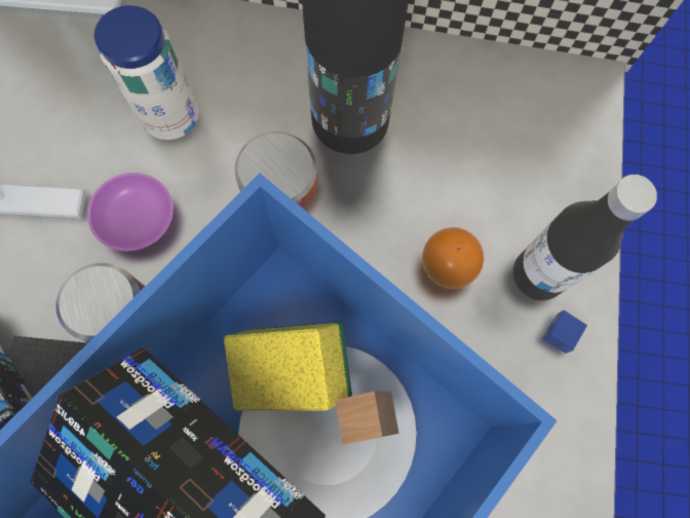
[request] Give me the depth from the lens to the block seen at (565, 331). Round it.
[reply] 63 centimetres
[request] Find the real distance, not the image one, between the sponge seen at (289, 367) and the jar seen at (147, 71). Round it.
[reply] 29 centimetres
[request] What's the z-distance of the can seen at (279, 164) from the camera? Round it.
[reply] 66 centimetres
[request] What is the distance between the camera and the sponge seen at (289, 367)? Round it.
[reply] 54 centimetres
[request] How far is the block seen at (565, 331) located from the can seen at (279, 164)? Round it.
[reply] 34 centimetres
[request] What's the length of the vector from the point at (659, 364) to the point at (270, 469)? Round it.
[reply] 109 centimetres
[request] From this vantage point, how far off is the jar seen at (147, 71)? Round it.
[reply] 58 centimetres
